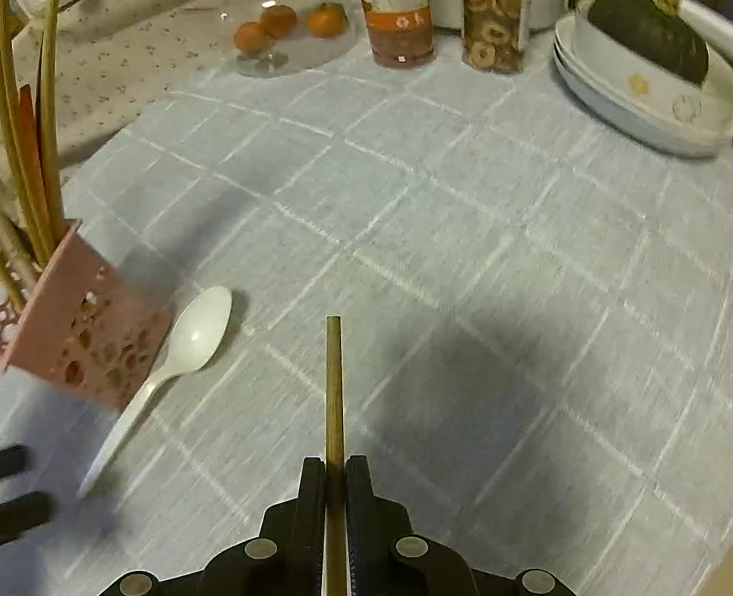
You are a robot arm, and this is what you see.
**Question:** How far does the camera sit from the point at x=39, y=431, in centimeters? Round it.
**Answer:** Around 21 centimeters.

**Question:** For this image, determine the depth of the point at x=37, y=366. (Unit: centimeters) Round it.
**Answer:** Looks like 14 centimeters.

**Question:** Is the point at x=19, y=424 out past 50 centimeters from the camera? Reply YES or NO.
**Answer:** NO

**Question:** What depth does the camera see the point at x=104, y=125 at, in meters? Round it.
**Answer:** It's roughly 0.51 meters from the lens.

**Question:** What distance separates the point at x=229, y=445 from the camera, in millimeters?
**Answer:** The point at x=229, y=445 sits about 190 millimeters away.

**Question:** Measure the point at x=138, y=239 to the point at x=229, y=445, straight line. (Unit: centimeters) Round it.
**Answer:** Around 18 centimeters.

